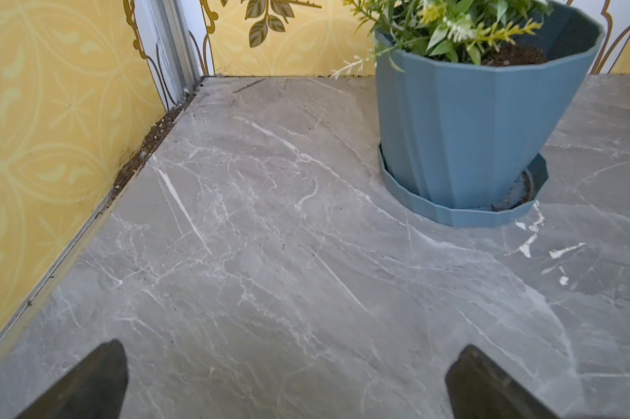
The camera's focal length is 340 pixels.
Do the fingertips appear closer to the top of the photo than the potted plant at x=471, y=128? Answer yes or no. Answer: no
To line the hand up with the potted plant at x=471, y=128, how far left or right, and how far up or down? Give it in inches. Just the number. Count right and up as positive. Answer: 4.6, 0.6
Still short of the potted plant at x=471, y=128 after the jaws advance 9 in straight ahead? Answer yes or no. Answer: no
